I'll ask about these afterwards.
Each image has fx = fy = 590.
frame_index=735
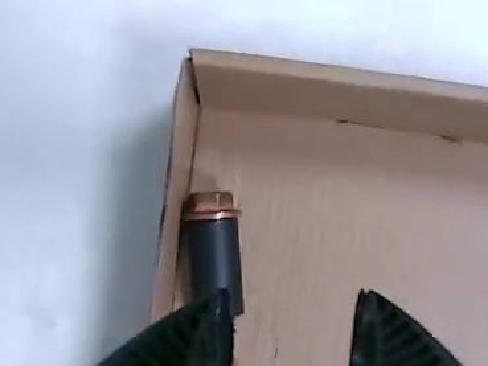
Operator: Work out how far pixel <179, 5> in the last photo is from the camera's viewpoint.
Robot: 0.206 m
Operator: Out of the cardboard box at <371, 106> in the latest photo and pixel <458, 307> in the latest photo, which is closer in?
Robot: The cardboard box at <371, 106> in the latest photo
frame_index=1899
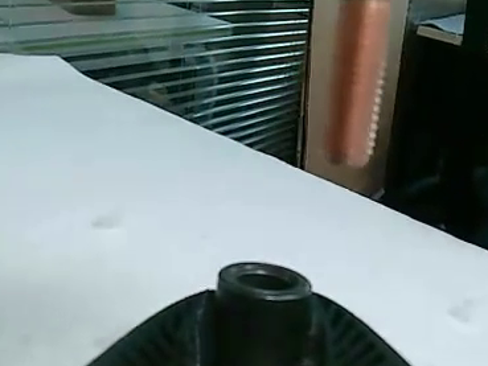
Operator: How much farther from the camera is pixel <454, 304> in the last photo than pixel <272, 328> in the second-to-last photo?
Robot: 0.168 m
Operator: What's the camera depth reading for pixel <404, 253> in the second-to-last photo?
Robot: 0.205 m
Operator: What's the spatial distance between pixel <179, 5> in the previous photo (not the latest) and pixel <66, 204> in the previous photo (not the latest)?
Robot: 0.077 m
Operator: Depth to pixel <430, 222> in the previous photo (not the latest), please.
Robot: 0.205 m
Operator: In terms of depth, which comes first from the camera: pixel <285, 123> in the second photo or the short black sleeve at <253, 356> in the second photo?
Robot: The short black sleeve at <253, 356> in the second photo
